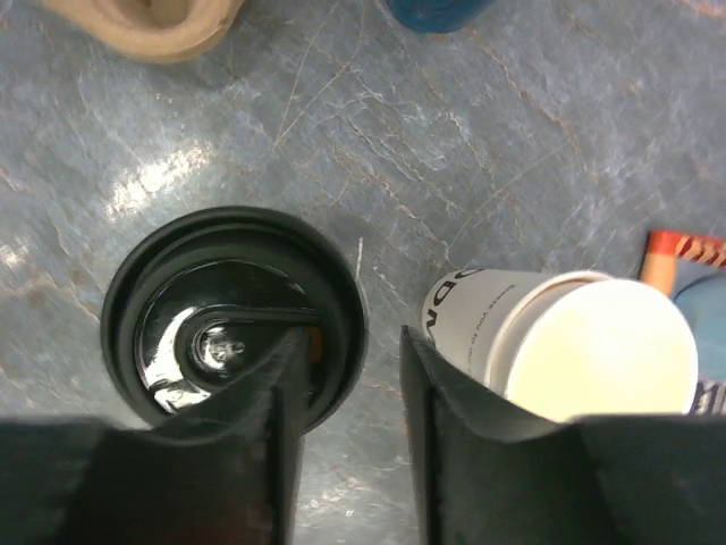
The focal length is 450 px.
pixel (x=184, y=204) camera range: 25 cm.
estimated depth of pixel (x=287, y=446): 11 cm.
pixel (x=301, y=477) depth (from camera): 29 cm.
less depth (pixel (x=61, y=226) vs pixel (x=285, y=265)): Pixel (x=285, y=265).
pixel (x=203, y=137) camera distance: 25 cm.
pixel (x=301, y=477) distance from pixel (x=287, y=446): 20 cm.
